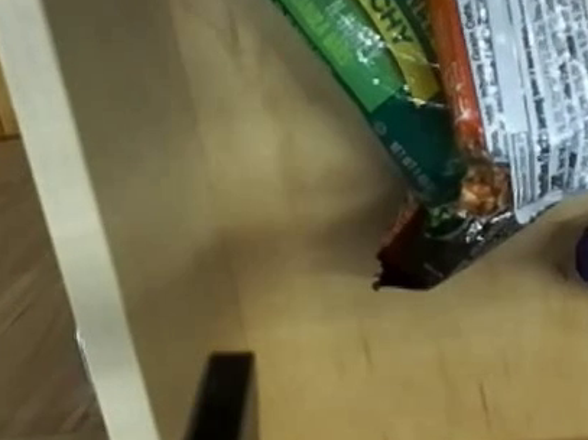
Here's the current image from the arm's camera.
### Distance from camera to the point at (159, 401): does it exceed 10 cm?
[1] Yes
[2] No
[1]

